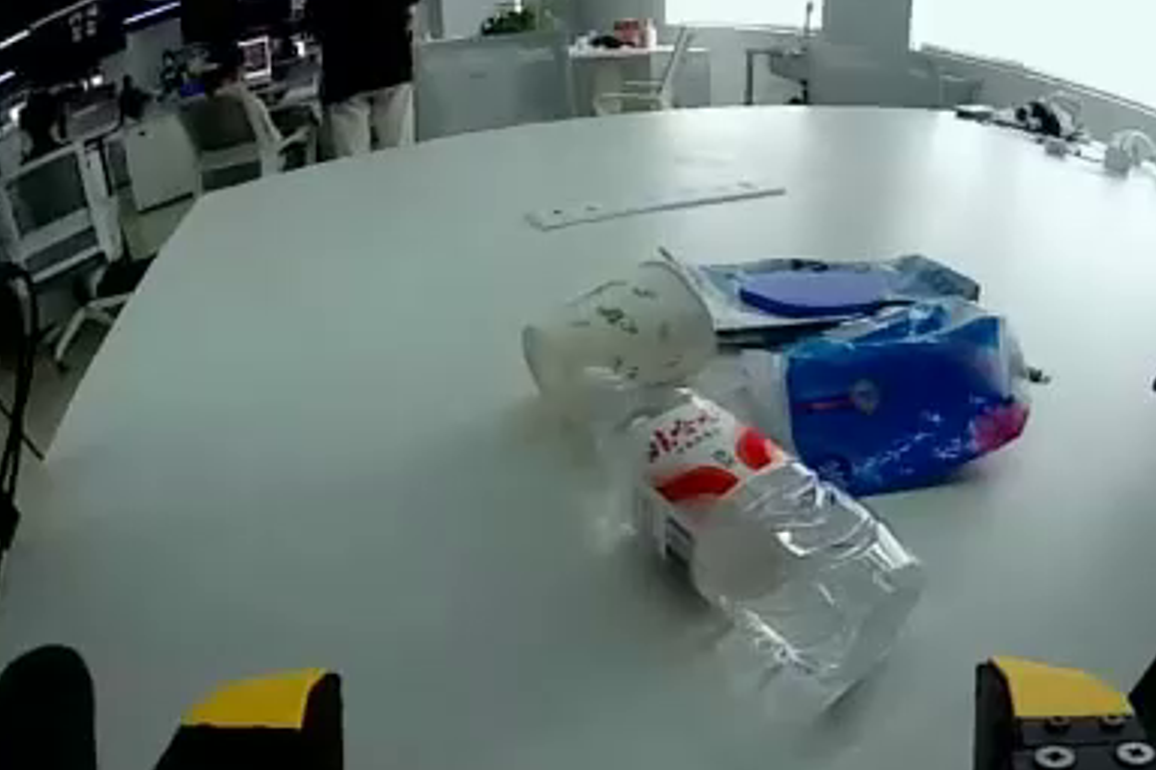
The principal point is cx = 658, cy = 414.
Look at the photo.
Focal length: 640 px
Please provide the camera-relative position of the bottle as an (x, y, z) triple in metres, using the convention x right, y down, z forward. (0.051, 0.061, 0.199)
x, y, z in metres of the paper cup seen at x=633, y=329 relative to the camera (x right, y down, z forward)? (-0.012, -0.034, 0.311)
